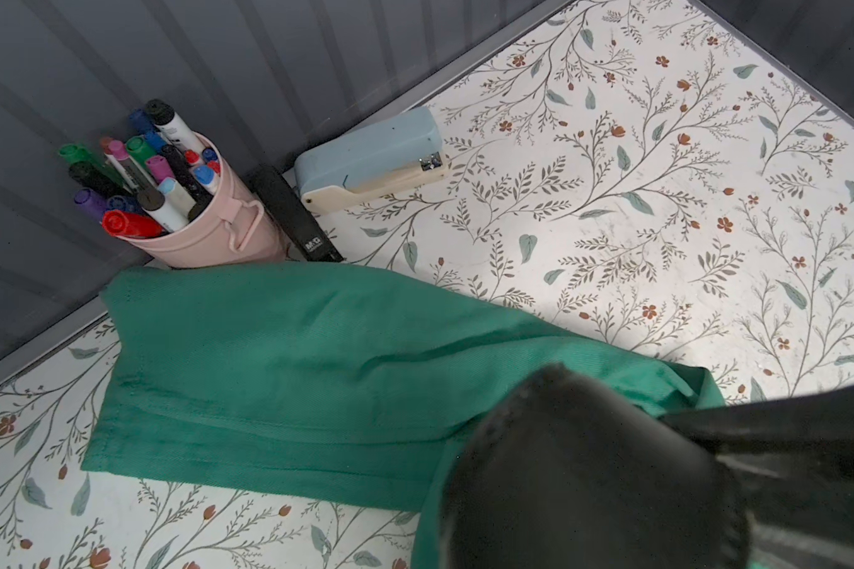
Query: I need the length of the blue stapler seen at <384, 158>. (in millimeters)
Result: Roughly 142 mm.
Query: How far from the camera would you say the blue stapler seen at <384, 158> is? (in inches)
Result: Roughly 16.0 in.
